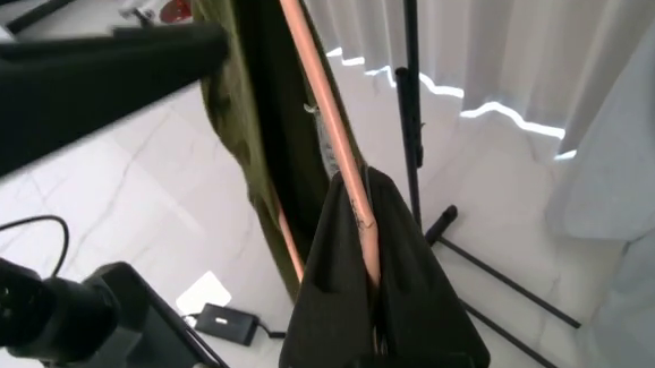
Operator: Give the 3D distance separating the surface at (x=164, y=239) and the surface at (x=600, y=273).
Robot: Approximately 1.54 metres
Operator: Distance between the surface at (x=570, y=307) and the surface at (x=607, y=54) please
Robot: Approximately 0.74 metres
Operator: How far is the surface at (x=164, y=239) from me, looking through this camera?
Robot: Approximately 1.50 metres
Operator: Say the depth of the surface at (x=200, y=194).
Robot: Approximately 1.59 metres
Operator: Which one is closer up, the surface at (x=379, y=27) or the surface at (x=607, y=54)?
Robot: The surface at (x=607, y=54)
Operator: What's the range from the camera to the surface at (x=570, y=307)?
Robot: Approximately 1.04 metres
